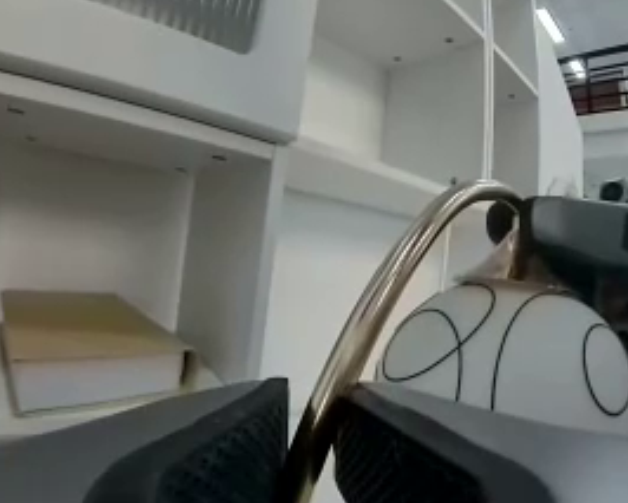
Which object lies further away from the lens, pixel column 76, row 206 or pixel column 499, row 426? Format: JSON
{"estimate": "pixel column 76, row 206"}
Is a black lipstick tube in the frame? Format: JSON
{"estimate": false}
